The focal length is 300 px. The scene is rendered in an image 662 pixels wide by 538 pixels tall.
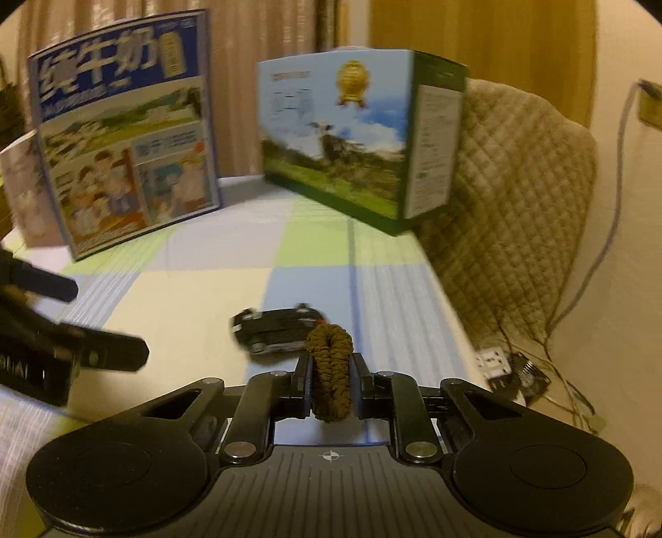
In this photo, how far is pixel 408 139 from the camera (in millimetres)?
272

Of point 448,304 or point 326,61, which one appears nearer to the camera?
point 448,304

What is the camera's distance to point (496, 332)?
61.8 centimetres

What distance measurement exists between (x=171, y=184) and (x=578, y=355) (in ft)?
2.786

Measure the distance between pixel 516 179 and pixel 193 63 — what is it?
0.539 m

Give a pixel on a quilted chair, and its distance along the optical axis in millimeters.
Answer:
(509, 199), 485 millimeters

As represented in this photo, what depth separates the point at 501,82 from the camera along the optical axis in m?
0.406

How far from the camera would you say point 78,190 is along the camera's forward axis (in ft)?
0.864

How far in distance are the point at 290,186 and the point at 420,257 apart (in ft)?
0.779

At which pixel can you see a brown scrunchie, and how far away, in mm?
(330, 368), 129 mm

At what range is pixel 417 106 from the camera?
0.255m

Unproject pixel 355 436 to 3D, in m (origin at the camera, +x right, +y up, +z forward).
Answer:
(0.014, -0.086, 0.162)

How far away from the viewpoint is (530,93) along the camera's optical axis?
1.277 ft

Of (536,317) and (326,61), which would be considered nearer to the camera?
(326,61)

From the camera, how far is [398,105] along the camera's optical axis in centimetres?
25.5

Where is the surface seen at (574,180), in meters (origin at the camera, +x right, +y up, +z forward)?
(0.490, 0.214, 0.452)

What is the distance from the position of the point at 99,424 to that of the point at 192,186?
0.368 metres

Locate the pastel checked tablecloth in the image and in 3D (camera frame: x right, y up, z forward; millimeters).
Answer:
(199,298), at (-116, -10, 255)

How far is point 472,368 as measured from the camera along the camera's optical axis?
0.650 ft

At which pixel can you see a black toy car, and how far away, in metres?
[277,331], 0.199 metres

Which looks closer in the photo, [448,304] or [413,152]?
[448,304]
